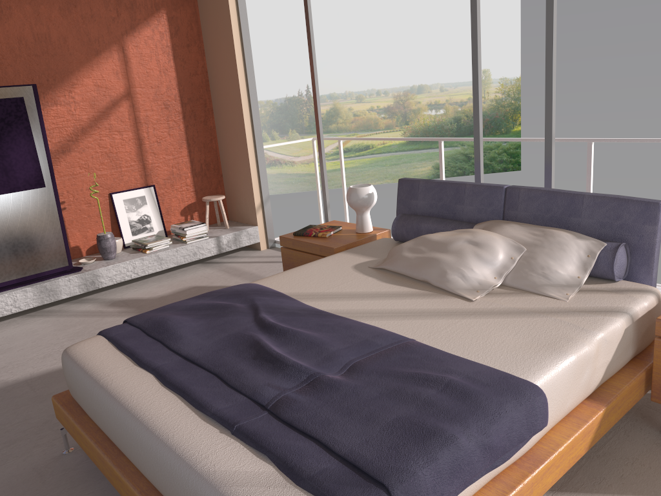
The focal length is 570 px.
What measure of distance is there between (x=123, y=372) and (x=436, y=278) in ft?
5.06

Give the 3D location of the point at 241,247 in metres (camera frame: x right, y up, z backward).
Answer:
(-0.93, 0.01, -5.94)

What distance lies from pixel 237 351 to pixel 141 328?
25.7 inches

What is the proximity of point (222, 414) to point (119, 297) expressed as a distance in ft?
11.4

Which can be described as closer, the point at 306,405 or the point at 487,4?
the point at 306,405

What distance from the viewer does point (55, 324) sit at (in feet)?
14.9

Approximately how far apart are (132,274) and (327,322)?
319 cm

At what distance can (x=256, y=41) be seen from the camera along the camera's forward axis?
846 inches

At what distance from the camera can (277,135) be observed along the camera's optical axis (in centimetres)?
2243

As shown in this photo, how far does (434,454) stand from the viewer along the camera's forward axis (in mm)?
1616

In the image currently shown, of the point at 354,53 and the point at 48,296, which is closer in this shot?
the point at 48,296

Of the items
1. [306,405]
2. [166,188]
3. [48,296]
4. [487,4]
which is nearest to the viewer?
[306,405]

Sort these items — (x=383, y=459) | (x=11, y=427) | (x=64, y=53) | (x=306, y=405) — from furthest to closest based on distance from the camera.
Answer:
(x=64, y=53)
(x=11, y=427)
(x=306, y=405)
(x=383, y=459)

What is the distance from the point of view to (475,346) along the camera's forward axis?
2.26 metres

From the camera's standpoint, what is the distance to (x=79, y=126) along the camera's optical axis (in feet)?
17.3

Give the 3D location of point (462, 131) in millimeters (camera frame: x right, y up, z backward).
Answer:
(5214, 4602, -22611)

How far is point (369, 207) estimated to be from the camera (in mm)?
4097

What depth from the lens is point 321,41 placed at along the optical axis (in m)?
21.5

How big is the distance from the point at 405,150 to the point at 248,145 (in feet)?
57.7

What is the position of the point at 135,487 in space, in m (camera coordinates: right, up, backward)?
(-0.69, -0.85, -2.03)

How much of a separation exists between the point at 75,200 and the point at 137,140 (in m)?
0.84

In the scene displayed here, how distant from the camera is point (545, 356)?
7.00 feet

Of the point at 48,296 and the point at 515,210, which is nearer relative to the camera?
the point at 515,210
